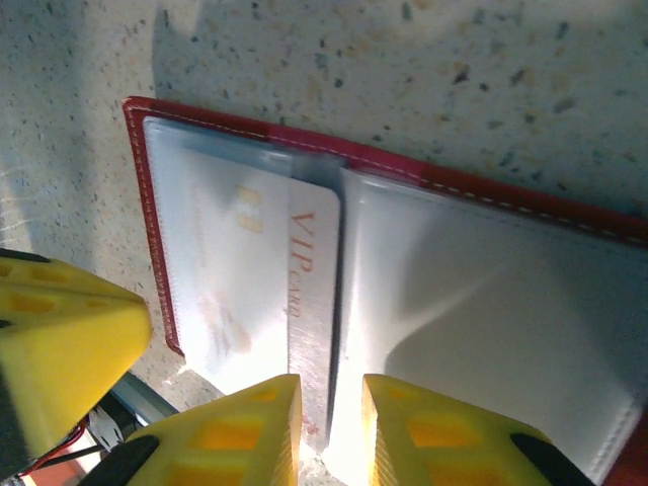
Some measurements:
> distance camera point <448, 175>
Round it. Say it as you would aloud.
Seven centimetres.
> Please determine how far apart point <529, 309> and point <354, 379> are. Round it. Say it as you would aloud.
Five centimetres.
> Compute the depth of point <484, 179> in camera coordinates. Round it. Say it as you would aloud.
Seven centimetres.
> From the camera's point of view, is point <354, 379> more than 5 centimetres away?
Yes.
